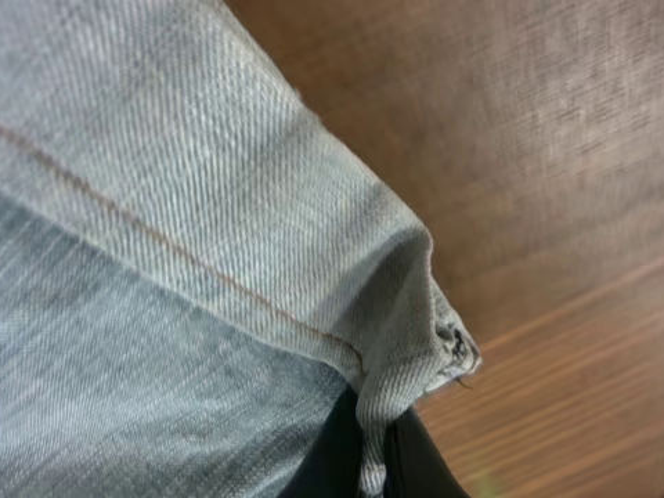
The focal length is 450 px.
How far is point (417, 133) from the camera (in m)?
0.08
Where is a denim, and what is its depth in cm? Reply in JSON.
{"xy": [130, 125], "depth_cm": 6.6}
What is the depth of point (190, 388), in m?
0.10
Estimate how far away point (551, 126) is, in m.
0.09
